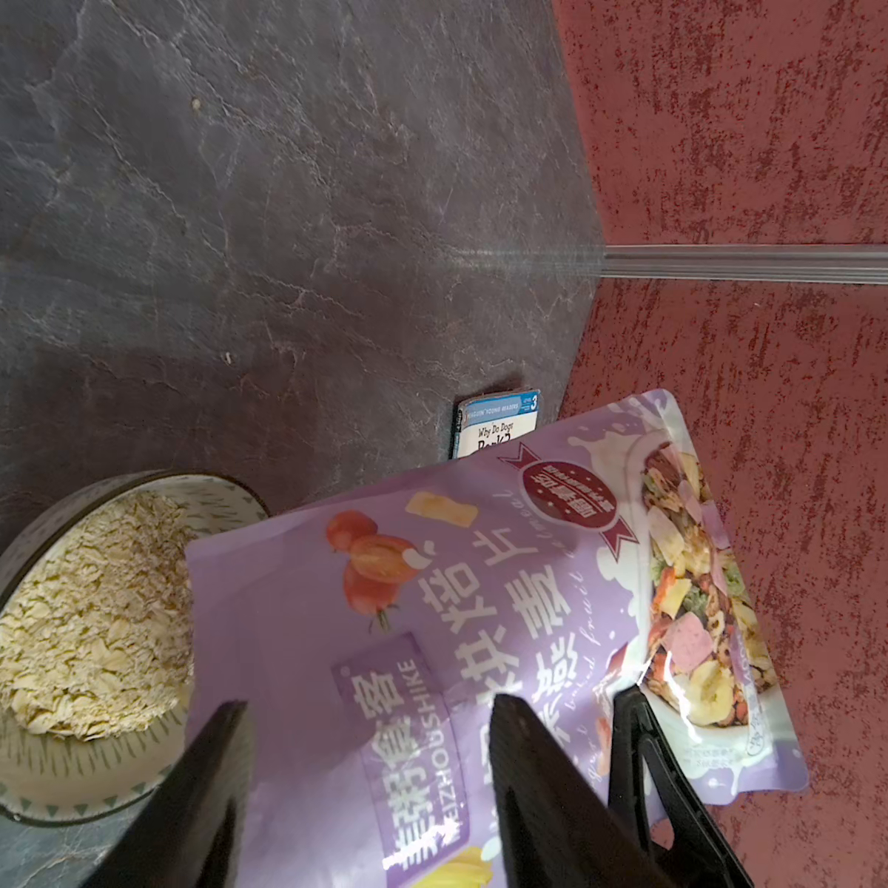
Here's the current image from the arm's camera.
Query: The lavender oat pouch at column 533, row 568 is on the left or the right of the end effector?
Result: right
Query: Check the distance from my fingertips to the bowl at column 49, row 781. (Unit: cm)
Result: approximately 13.8 centimetres
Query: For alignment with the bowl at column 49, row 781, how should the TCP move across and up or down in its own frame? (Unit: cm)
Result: left by 10.6 centimetres, down by 8.0 centimetres
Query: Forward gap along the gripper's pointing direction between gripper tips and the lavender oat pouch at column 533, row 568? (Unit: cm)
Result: approximately 6.4 centimetres
